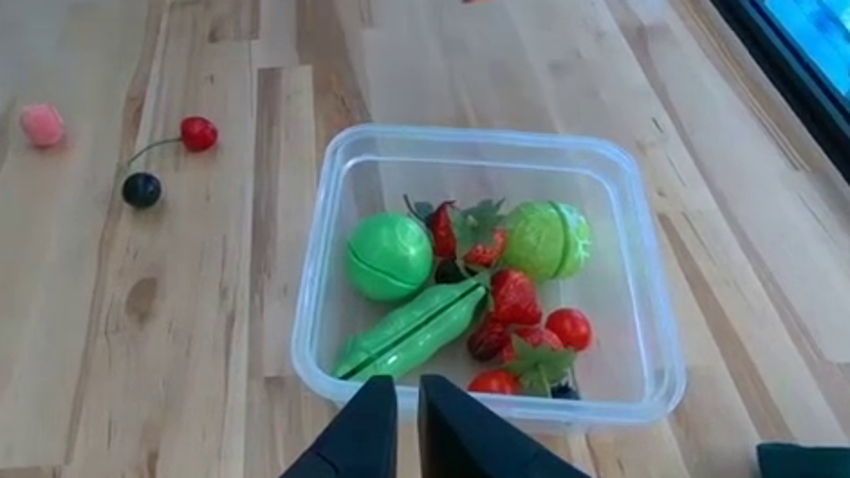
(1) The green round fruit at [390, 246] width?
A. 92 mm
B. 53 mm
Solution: B. 53 mm
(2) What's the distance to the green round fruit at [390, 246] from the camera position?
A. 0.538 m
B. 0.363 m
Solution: B. 0.363 m
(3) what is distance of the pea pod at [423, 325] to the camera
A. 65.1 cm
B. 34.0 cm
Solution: B. 34.0 cm
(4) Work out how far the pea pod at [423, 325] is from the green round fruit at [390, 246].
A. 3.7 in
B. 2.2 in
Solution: B. 2.2 in
